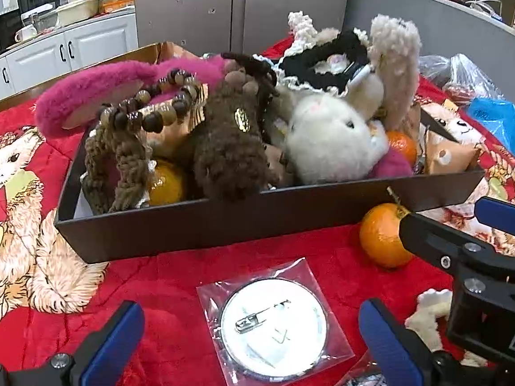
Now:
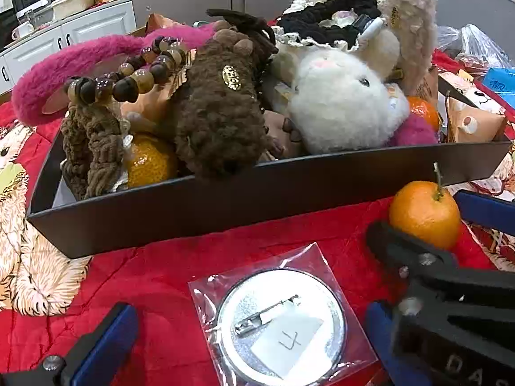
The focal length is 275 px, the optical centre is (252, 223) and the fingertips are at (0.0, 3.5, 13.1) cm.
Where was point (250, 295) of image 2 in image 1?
[248, 299]
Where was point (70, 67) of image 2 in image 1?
[92, 89]
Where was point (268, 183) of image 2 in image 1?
[267, 207]
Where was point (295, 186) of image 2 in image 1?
[288, 210]
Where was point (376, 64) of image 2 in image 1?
[361, 106]
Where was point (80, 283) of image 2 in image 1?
[98, 285]
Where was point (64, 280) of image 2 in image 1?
[82, 282]
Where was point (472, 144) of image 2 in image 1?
[445, 174]
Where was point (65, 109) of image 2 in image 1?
[85, 128]
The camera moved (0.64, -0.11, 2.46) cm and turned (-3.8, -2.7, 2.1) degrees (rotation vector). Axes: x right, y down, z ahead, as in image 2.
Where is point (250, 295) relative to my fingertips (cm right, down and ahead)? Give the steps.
In image 1: (248, 299)
Lens distortion: small
With the camera's turn undone = (248, 299) rotated by (3.8, 2.7, -2.1) degrees = (263, 280)
Disparity in y = 280 - 295 = -15 px
Pixels from centre = 280 - 223 = 57 px
Depth = (focal length × move down - pixels from centre × move ahead) / disparity = (275 × (-0.11) - 57 × 2.46) / (-15) = (-30.25 - 140.22) / (-15) = -170.47 / (-15) = 11.4 cm
Right of the camera = (x - centre x) × depth / focal length = (250 - 252) × 11.4 / 275 = -0.1 cm
Down from the camera = (y - centre y) × depth / focal length = (295 - 223) × 11.4 / 275 = 3.0 cm
Offset = (right, down, depth) - fingertips = (-0.1, 3.0, 11.4) - (0.0, 3.5, 13.1) = (-0.1, -0.5, -1.7) cm
If I closed now, would that point be between the fingertips? yes
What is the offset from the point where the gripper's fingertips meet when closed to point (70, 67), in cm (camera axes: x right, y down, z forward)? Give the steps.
In image 1: (92, 89)
Lens distortion: too large to triangulate
Depth by eye ≈ 11.8 cm
Right of the camera ≈ -11.0 cm
Down from the camera ≈ -9.4 cm
Offset = (right, down, depth) - fingertips = (-11.0, -9.4, 11.8) - (0.0, 3.5, 13.1) = (-11.0, -12.9, -1.3) cm
If I closed now, would that point be between the fingertips? no
